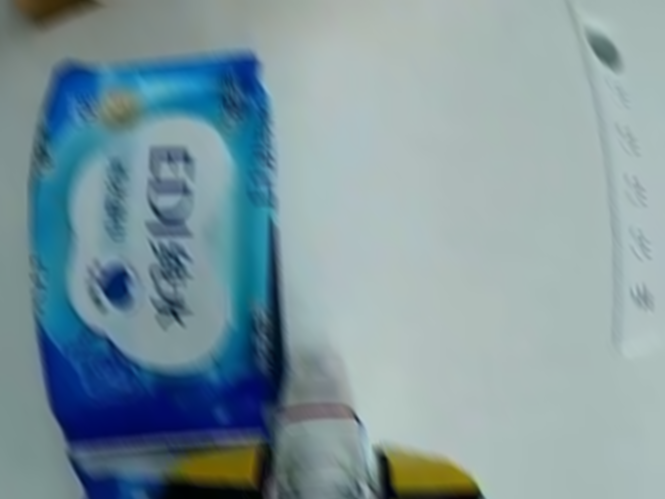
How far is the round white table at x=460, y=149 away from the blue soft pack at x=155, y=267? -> 0.176 m.
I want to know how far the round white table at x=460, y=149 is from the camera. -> 0.224 m.
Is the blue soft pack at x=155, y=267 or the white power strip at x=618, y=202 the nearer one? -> The blue soft pack.
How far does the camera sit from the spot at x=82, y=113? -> 0.149 m.
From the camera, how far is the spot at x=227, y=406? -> 0.157 m.
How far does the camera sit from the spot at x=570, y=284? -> 0.235 m.
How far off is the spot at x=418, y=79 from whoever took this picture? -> 0.222 m.
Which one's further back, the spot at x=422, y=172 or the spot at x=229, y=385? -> The spot at x=422, y=172.
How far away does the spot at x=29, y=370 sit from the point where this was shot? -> 0.173 m.
